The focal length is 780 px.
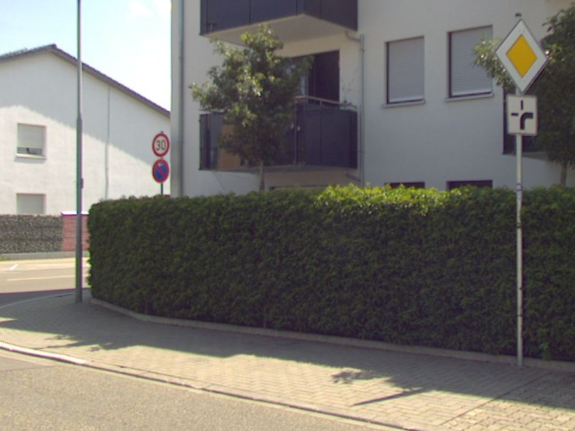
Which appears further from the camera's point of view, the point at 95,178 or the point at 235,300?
the point at 95,178

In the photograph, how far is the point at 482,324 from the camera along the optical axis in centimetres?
865

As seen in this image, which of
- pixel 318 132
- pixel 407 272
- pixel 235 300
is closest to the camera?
pixel 407 272

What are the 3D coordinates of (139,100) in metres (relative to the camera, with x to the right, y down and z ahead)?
(-7.06, -5.33, 37.11)

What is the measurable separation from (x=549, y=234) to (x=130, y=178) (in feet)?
101

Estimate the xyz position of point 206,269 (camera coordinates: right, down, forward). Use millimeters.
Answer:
(-1196, 783, 11467)

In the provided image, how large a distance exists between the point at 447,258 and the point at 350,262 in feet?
4.21

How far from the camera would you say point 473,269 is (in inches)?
344

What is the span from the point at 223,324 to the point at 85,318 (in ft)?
9.56

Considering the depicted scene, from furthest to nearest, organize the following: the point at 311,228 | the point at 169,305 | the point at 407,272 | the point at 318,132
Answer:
1. the point at 318,132
2. the point at 169,305
3. the point at 311,228
4. the point at 407,272

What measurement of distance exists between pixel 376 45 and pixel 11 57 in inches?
842

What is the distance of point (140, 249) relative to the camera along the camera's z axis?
1244 centimetres

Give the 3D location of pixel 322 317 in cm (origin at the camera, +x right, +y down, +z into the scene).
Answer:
(45, 128, 1004)

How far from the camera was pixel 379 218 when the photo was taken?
946 cm

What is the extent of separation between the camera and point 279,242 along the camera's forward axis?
10439 millimetres

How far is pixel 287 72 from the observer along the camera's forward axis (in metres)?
12.2

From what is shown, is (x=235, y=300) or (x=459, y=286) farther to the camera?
(x=235, y=300)

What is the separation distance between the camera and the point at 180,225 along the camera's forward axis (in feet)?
38.6

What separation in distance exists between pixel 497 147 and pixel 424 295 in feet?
18.3

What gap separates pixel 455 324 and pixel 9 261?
23833mm

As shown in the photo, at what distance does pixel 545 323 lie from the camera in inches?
324

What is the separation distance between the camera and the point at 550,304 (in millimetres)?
8173

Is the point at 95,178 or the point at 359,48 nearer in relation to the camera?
the point at 359,48
